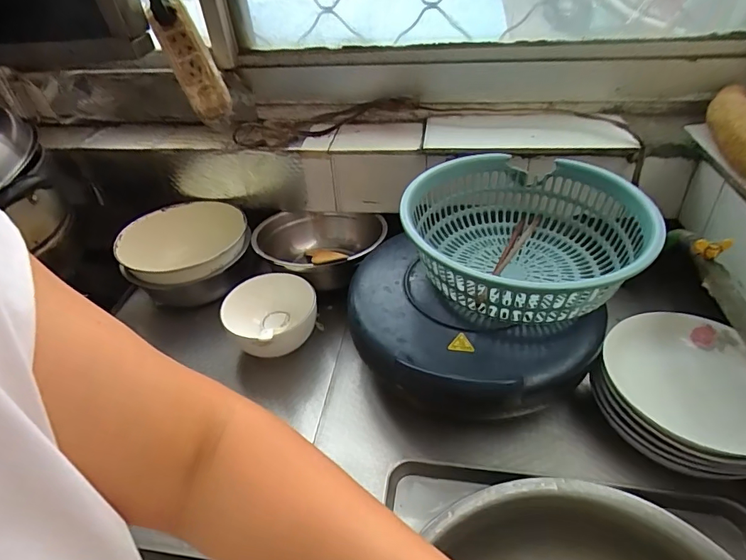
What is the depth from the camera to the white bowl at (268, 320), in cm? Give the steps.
Opposite edges: (219, 314), (317, 314)
Real size parallel to the image plane ≈ 13.9 cm
Size in pixels = 317 − 219 = 98 px
Focal length ≈ 450 px
Distance from the camera = focal length × real size ÷ size in pixels = 450 × 13.9 ÷ 98 = 63.8 cm
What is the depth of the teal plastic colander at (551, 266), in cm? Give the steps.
Opposite edges: (399, 217), (666, 239)
Real size parallel to the image plane ≈ 33.3 cm
Size in pixels = √((666 − 399)² + (239 − 217)²) = 268 px
Distance from the camera = focal length × real size ÷ size in pixels = 450 × 33.3 ÷ 268 = 55.9 cm
